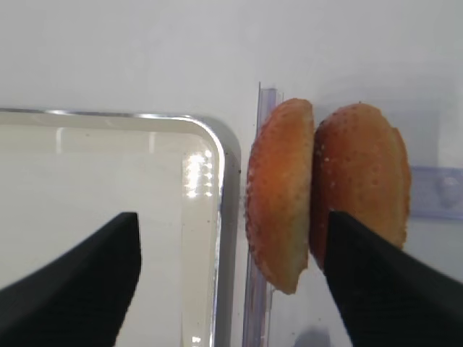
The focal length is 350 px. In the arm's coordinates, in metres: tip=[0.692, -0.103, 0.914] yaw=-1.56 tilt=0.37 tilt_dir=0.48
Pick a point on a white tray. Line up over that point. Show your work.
White tray: pixel (76, 169)
Where the gripper would land: (244, 216)
Offset right in the image ≈ -0.136 m
Offset up in the image ≈ 0.012 m
Image right, in the arm's axes = (cos(yaw), sin(yaw)) = (cos(-1.56), sin(-1.56)) = (0.011, -1.000)
Image up, in the arm's axes = (-sin(yaw), cos(yaw)) = (1.000, 0.011)
Move = offset right × image right + offset up × image up = -0.136 × (0.011, -1.000) + 0.012 × (1.000, 0.011) = (0.011, 0.136) m
Target = tip + move = (0.692, -0.103) + (0.011, 0.136) = (0.703, 0.033) m
Length of the move = √(0.011² + 0.136²) = 0.136 m
Lined up already (within 0.02 m)? 0.136 ≥ 0.02, so no
